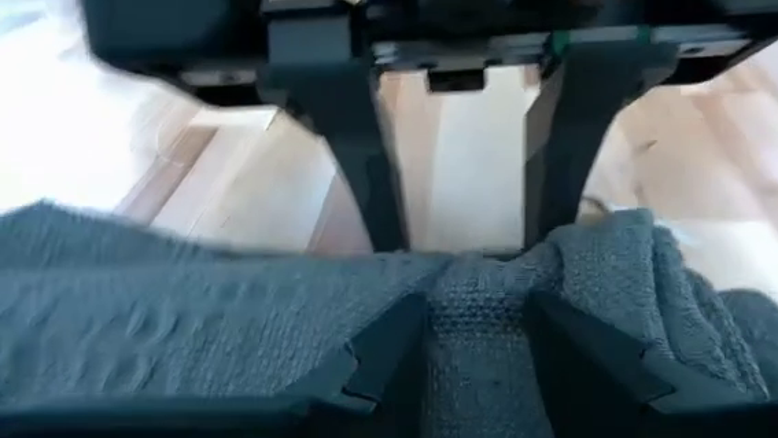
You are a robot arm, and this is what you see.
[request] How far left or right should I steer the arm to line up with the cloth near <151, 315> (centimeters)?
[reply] Left by 8.8 cm
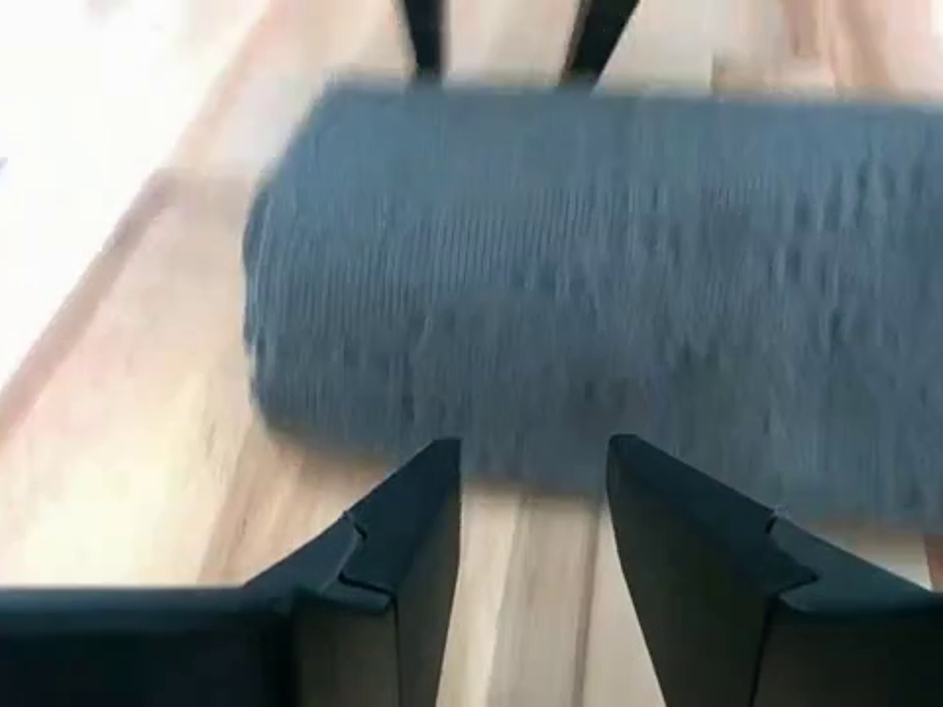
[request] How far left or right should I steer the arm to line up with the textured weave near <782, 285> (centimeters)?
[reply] Right by 4.7 cm
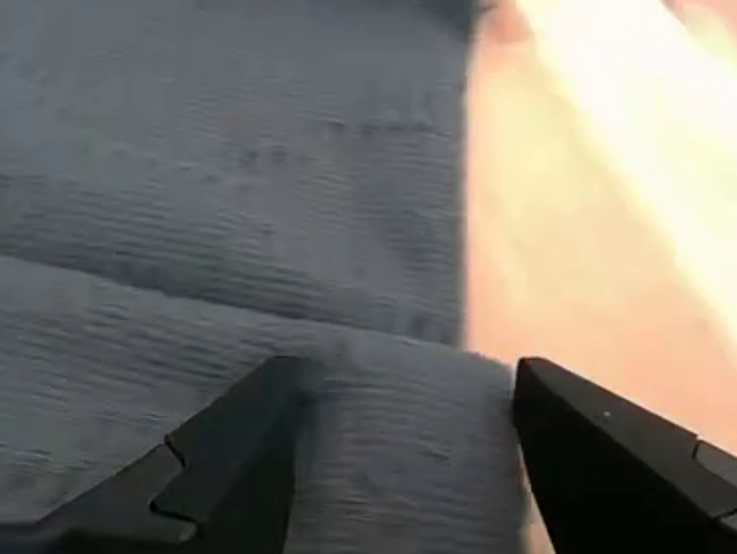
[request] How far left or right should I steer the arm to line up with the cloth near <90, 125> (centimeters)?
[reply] Left by 6.2 cm
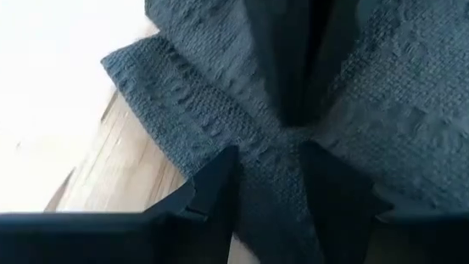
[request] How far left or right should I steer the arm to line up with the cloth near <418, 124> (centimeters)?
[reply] Right by 4.6 cm
